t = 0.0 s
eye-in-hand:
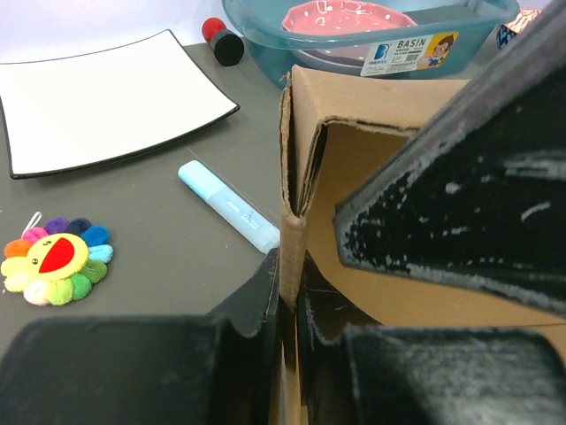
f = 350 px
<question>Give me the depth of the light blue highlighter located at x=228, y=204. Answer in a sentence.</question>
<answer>Along the camera's viewing axis, the light blue highlighter located at x=228, y=204 is 29.0 centimetres out.</answer>
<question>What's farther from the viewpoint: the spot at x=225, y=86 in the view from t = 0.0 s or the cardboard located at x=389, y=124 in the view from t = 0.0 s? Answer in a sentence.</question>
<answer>Given the spot at x=225, y=86 in the view from t = 0.0 s and the cardboard located at x=389, y=124 in the view from t = 0.0 s, the farther one from the lens is the spot at x=225, y=86 in the view from t = 0.0 s.</answer>
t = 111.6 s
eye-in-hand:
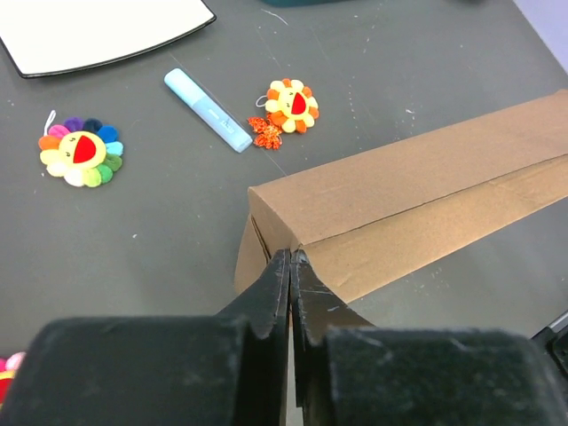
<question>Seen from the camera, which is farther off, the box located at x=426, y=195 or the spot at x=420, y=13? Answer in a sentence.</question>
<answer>Of the box located at x=426, y=195 and the spot at x=420, y=13, the camera is farther from the spot at x=420, y=13.</answer>
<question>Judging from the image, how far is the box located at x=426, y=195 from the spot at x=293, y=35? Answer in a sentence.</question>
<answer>The distance separating the box located at x=426, y=195 and the spot at x=293, y=35 is roughly 37.1 centimetres.</answer>
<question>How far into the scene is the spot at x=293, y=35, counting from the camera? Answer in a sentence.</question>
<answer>The distance from the camera to the spot at x=293, y=35 comes out to 45.8 centimetres.</answer>
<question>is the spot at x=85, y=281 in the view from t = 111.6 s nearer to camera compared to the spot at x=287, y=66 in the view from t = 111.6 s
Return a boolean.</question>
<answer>true</answer>
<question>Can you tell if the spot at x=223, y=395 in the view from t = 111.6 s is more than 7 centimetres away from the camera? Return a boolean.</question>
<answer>false</answer>
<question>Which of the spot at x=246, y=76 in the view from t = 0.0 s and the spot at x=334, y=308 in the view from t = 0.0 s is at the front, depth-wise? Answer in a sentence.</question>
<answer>Weighing the spot at x=246, y=76 in the view from t = 0.0 s against the spot at x=334, y=308 in the view from t = 0.0 s for camera distance, the nearer is the spot at x=334, y=308 in the view from t = 0.0 s.</answer>
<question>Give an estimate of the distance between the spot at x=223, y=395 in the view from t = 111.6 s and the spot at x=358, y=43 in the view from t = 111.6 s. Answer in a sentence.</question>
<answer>The Euclidean distance from the spot at x=223, y=395 in the view from t = 111.6 s to the spot at x=358, y=43 in the view from t = 111.6 s measures 52.6 centimetres.</answer>
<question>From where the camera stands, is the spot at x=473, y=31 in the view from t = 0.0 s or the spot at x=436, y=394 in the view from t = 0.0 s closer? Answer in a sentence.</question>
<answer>Comparing the spot at x=473, y=31 in the view from t = 0.0 s and the spot at x=436, y=394 in the view from t = 0.0 s, the smaller distance from the camera belongs to the spot at x=436, y=394 in the view from t = 0.0 s.</answer>
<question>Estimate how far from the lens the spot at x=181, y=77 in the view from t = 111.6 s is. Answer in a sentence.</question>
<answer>Relative to the camera, the spot at x=181, y=77 in the view from t = 111.6 s sits at a depth of 37.9 centimetres.</answer>
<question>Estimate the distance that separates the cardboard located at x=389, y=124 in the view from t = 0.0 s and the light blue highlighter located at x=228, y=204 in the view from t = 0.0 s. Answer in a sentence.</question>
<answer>In the real scene, the cardboard located at x=389, y=124 in the view from t = 0.0 s and the light blue highlighter located at x=228, y=204 in the view from t = 0.0 s are separated by 23.3 centimetres, point to point.</answer>
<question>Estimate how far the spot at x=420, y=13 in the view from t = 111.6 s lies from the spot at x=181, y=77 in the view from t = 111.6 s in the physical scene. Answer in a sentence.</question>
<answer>The distance separating the spot at x=181, y=77 in the view from t = 111.6 s and the spot at x=420, y=13 in the view from t = 111.6 s is roughly 38.8 centimetres.</answer>
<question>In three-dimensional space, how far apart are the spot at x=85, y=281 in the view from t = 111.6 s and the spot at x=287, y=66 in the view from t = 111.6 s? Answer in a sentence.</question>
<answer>In the real scene, the spot at x=85, y=281 in the view from t = 111.6 s and the spot at x=287, y=66 in the view from t = 111.6 s are separated by 33.4 centimetres, point to point.</answer>
